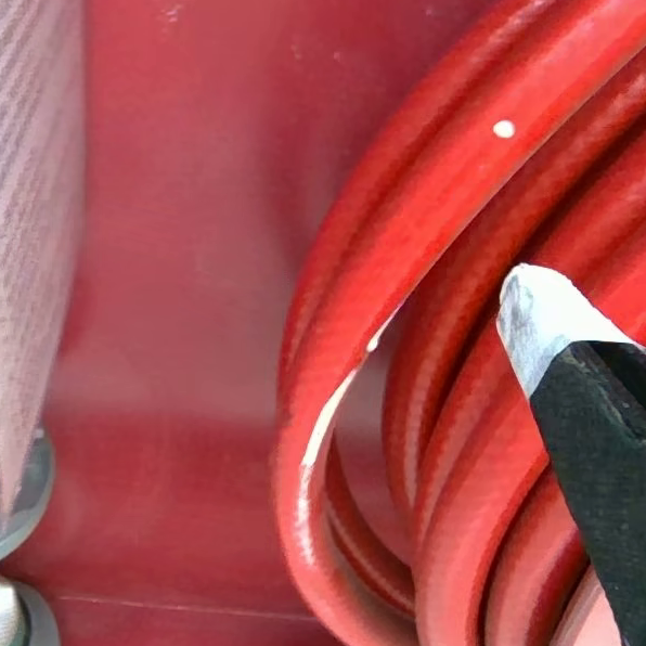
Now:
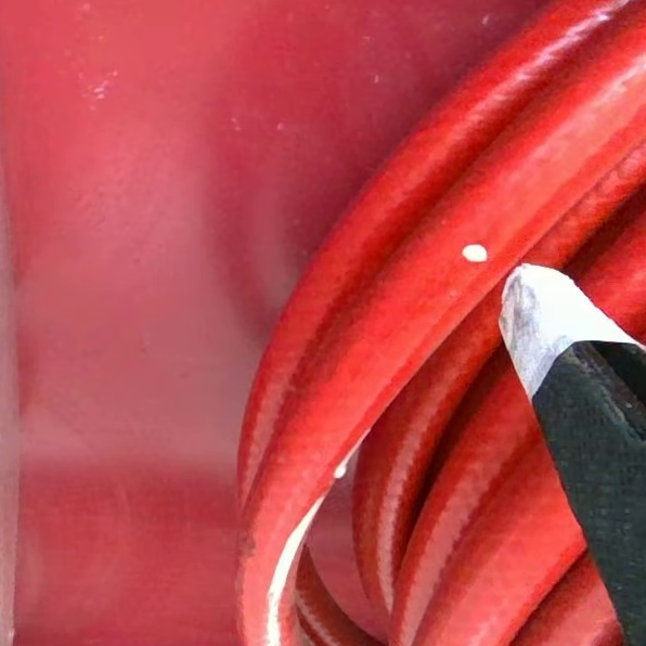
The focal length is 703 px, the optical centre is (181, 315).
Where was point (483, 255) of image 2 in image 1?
[512, 130]
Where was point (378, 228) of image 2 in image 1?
[421, 131]
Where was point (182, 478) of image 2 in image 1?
[223, 410]
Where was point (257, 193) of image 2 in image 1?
[311, 121]
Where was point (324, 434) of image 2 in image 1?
[360, 315]
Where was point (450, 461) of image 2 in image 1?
[477, 354]
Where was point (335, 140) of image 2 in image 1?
[387, 71]
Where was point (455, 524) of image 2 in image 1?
[478, 411]
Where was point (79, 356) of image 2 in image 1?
[135, 278]
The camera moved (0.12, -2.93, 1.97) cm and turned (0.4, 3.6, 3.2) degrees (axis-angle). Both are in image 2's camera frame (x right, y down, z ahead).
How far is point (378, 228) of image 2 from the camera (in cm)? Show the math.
Match in image 1: (421, 131)
Lens distortion: small
Corrected for the turn = (421, 131) rotated by (-0.4, -3.6, -3.2) degrees = (362, 128)
Disparity in y = 128 − 228 = -100 px
Pixels from centre = 128 − 315 = -187 px
Depth = (focal length × move down − pixels from centre × move ahead) / disparity = (703 × (-2.93) − (-187) × 1.97) / (-100) = (-2059.79 − (-368.39)) / (-100) = -1691.4 / (-100) = 16.9 cm
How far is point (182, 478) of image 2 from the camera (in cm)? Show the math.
Match in image 1: (223, 410)
Lens distortion: small
Corrected for the turn = (223, 410) rotated by (-0.4, -3.6, -3.2) degrees = (184, 414)
Disparity in y = 414 − 478 = -64 px
Pixels from centre = 414 − 315 = 99 px
Depth = (focal length × move down − pixels from centre × move ahead) / disparity = (703 × (-2.93) − 99 × 1.97) / (-64) = (-2059.79 − 195.03) / (-64) = -2254.82 / (-64) = 35.2 cm
